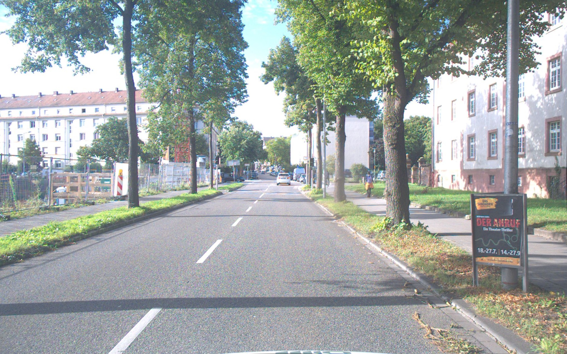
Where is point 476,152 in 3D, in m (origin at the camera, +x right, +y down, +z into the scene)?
(14.57, -1.61, 36.86)

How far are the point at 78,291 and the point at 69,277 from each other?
39.6 inches

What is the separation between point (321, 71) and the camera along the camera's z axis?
82.1 ft

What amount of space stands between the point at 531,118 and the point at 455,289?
86.5 feet

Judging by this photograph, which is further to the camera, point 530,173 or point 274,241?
point 530,173

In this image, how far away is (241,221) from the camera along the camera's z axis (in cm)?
1549

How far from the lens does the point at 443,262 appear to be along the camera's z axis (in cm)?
769

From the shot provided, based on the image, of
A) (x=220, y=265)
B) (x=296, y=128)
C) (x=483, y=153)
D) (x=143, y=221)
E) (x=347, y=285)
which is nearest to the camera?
(x=347, y=285)

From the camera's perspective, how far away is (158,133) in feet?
93.8

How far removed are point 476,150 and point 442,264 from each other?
31821 mm

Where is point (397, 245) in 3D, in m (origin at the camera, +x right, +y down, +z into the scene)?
(2.19, 1.36, 9.54)

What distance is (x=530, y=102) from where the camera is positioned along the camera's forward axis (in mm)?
28878

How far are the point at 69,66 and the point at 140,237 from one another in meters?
10.1

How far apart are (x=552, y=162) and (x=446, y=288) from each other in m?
24.2

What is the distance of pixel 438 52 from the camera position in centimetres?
1067

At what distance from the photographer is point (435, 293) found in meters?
6.17

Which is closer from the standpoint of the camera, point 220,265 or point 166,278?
point 166,278

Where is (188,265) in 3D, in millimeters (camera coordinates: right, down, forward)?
(-1660, 1454, 7957)

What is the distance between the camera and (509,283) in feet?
20.1

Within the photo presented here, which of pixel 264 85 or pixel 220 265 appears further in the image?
pixel 264 85

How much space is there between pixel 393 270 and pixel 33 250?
694cm

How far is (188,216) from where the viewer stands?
17.6m

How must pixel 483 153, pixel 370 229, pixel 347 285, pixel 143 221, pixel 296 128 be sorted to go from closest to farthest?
pixel 347 285 → pixel 370 229 → pixel 143 221 → pixel 483 153 → pixel 296 128
